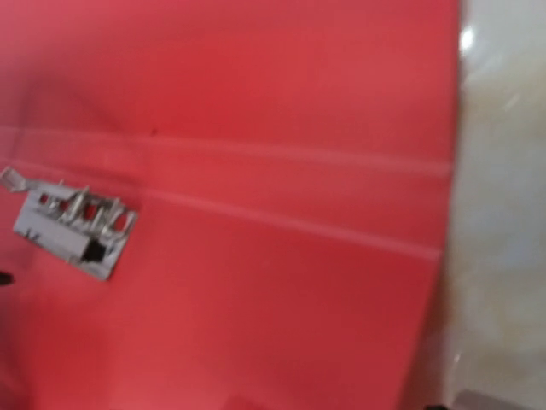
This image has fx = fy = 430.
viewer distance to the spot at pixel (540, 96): 3.2 inches
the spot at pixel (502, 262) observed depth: 3.6 inches
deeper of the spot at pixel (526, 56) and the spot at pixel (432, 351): the spot at pixel (432, 351)
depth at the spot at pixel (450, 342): 4.6 inches
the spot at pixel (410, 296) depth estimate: 4.8 inches
